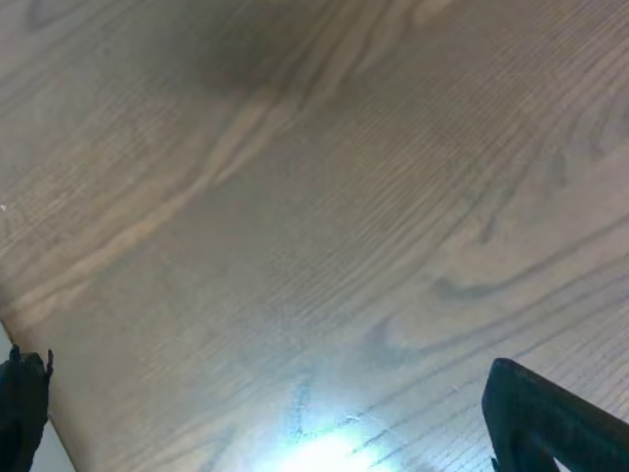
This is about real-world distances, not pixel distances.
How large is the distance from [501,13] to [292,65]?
0.595 ft

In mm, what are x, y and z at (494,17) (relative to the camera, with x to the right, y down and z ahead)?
(151, -186, 394)

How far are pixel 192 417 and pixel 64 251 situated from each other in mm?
194

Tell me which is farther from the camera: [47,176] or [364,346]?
[47,176]

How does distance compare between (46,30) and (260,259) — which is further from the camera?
(46,30)

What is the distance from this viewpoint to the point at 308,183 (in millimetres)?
391

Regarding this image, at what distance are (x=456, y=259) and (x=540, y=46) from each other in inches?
7.53

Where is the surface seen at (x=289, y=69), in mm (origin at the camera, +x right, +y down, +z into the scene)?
(-23, -150, 400)

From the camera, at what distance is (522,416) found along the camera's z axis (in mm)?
87

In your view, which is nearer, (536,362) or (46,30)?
(536,362)

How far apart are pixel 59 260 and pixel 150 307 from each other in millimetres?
102

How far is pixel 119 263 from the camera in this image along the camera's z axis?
393 mm

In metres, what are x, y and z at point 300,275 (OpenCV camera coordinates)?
(-0.013, 0.034, 0.384)

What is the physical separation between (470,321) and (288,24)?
0.990ft

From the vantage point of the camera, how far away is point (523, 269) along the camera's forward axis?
0.376m

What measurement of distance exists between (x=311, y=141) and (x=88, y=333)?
0.878ft

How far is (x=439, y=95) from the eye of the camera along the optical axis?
0.391 m

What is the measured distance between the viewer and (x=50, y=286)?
395mm

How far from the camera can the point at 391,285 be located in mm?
380

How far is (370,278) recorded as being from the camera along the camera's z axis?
38.1cm

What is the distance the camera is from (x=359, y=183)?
388 mm
